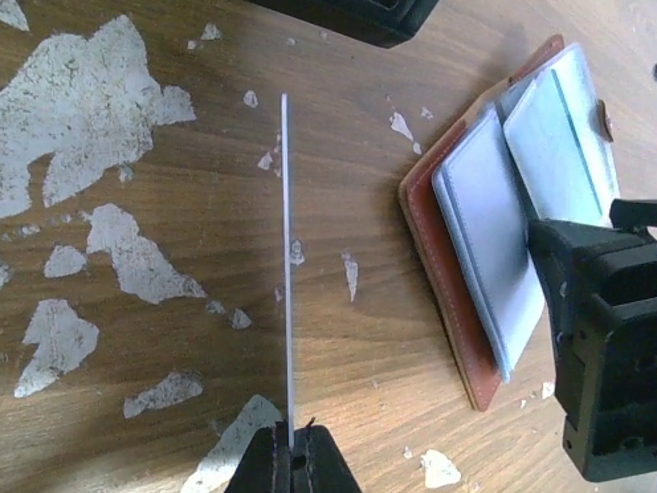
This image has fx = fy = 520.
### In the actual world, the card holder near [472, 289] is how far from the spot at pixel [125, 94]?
138mm

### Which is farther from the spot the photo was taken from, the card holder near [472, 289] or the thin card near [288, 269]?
The card holder

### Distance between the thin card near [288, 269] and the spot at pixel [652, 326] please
95mm

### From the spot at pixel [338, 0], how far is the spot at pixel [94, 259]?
72mm

